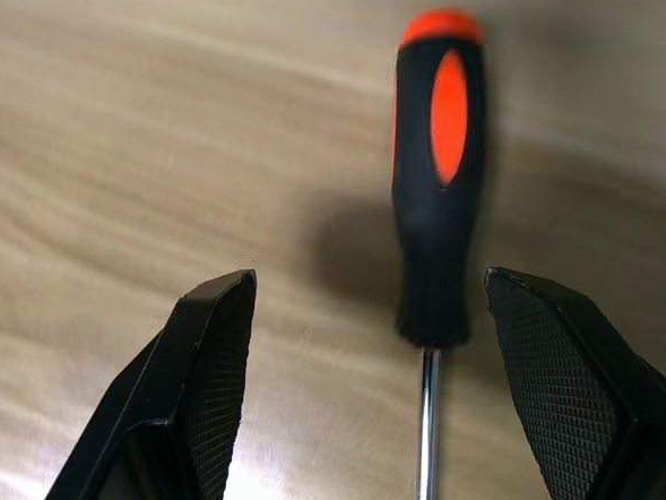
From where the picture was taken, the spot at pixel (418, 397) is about 131 millimeters away.
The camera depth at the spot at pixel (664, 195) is 133 millimeters.
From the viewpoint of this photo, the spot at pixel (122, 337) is 141 millimeters away.
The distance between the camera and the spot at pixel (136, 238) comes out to 144 millimeters.
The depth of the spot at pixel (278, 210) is 140 millimeters.
